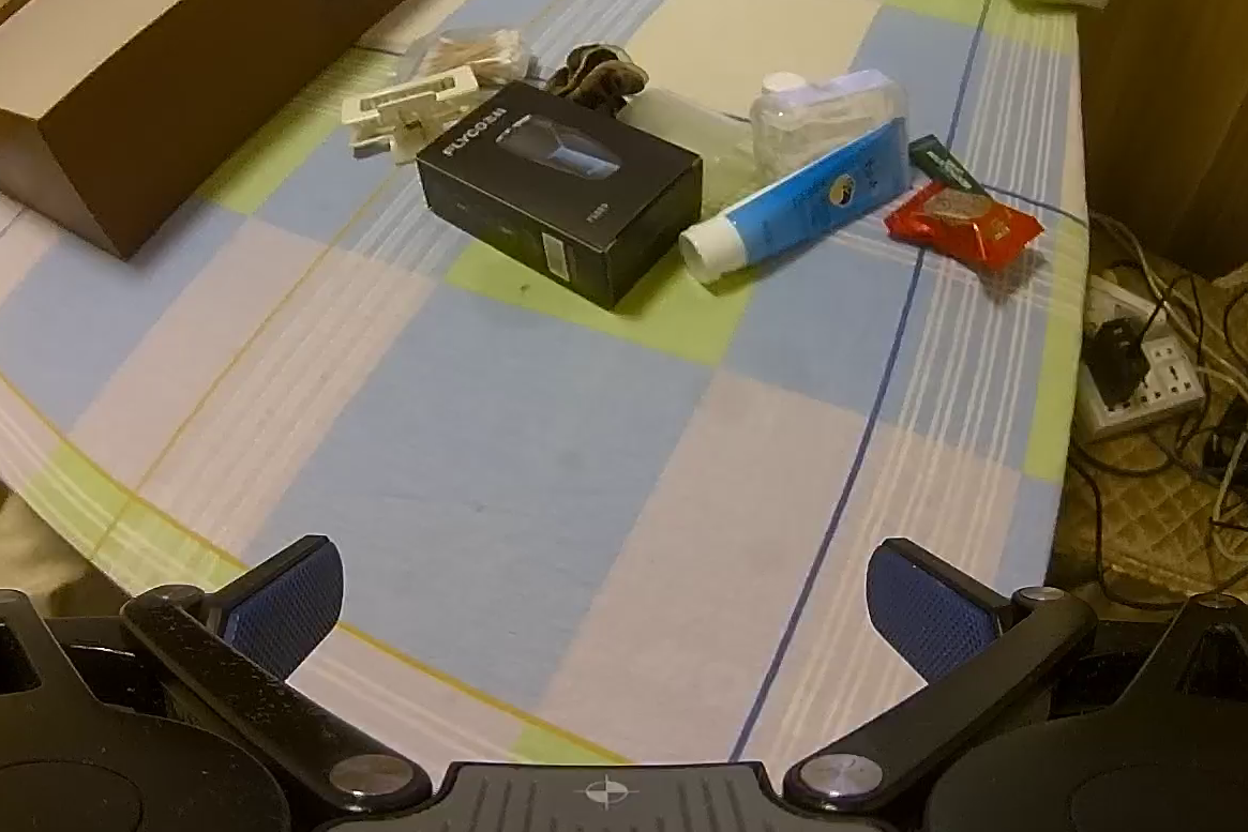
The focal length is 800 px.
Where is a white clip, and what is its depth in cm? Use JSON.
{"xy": [405, 110], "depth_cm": 45.6}
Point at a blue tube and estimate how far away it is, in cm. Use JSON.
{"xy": [796, 207], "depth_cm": 38.4}
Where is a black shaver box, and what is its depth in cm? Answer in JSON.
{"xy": [566, 191], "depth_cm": 37.9}
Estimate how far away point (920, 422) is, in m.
0.337
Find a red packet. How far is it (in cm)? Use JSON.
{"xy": [967, 228], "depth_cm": 37.0}
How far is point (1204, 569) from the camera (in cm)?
56.2
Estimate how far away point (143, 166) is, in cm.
42.8
